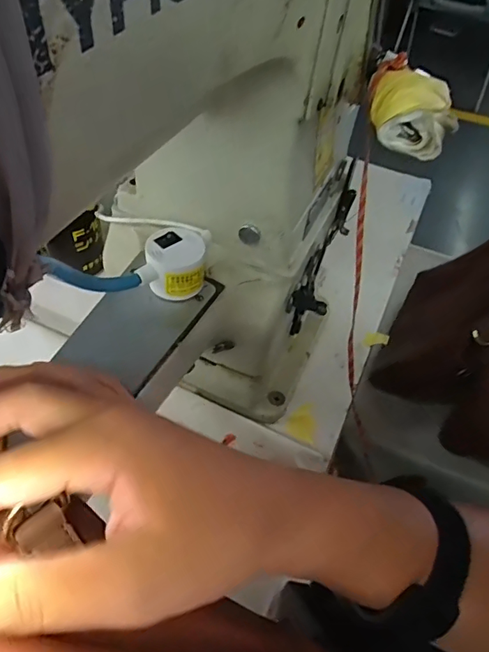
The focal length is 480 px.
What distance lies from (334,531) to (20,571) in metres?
0.125

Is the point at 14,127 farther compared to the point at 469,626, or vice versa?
the point at 469,626

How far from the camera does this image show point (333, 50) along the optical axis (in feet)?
0.809

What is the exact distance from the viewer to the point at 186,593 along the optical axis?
0.546 feet

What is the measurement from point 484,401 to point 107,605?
0.520 metres

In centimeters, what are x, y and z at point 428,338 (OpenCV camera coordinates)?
(22.9, 1.6, 60.0)

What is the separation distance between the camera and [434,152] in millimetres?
235

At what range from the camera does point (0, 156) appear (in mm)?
104

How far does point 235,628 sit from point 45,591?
0.331 feet

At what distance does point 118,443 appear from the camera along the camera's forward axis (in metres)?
0.179

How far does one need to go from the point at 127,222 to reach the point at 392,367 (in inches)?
18.10

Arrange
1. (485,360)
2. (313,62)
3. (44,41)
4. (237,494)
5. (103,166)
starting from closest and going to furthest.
(44,41), (103,166), (237,494), (313,62), (485,360)

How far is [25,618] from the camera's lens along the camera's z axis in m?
0.154

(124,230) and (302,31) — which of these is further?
(124,230)

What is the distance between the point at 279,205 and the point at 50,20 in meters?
0.203

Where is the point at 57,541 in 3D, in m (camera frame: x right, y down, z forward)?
(-0.080, 0.092, 0.205)

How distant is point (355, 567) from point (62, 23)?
224 mm

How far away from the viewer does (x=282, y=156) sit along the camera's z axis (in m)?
0.274

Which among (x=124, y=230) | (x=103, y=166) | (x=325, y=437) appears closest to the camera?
(x=103, y=166)

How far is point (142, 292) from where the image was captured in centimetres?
30.4

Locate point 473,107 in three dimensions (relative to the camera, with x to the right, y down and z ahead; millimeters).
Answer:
(1159, -1107, 2434)

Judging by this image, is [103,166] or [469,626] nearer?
[103,166]

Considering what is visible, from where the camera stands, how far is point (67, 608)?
6.12 inches
